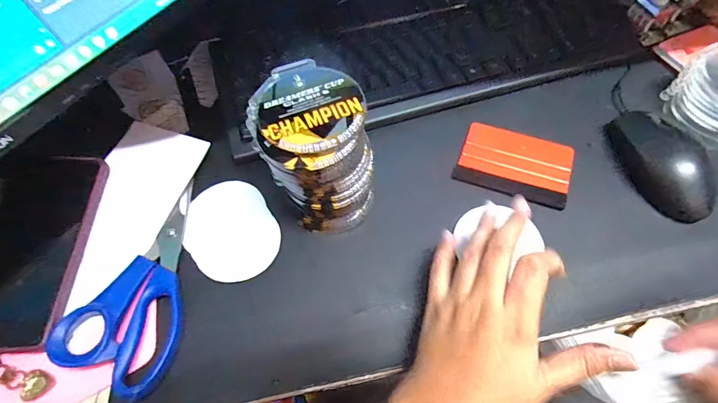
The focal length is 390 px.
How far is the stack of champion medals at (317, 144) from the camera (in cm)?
32.1
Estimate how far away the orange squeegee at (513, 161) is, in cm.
37.3
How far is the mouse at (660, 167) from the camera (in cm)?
35.1
